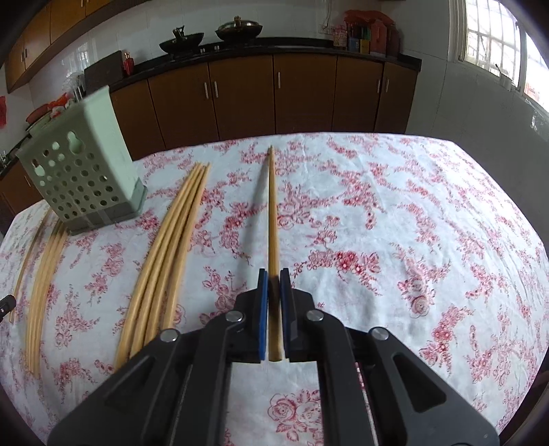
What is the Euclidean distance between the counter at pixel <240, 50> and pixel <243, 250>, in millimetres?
1240 millimetres

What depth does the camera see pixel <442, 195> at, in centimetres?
22.0 centimetres

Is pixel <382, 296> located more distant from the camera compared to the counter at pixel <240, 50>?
No

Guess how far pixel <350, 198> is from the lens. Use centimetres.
21.5 centimetres

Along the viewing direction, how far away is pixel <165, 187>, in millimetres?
236 millimetres

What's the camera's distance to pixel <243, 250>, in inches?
6.8 inches

